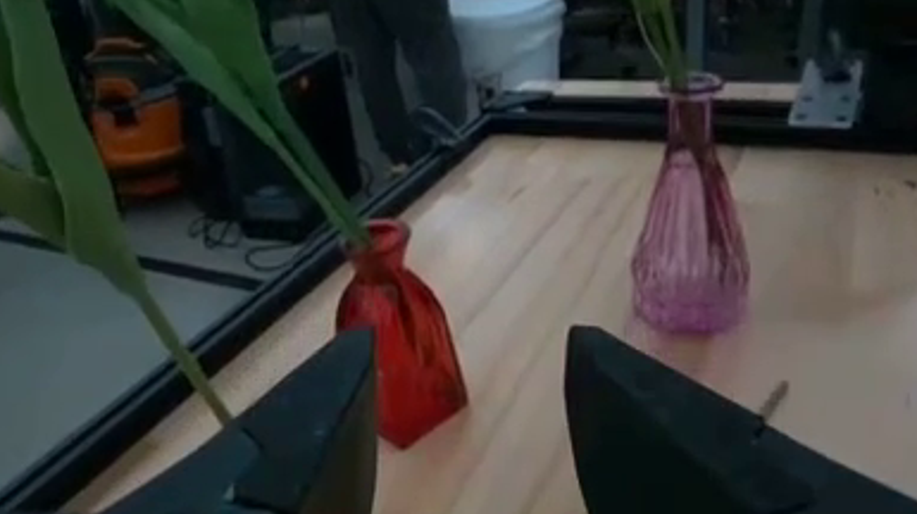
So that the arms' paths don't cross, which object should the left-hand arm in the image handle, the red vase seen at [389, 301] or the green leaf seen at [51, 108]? The green leaf.
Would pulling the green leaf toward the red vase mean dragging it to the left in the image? No.
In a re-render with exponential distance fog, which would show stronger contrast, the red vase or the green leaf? The green leaf.
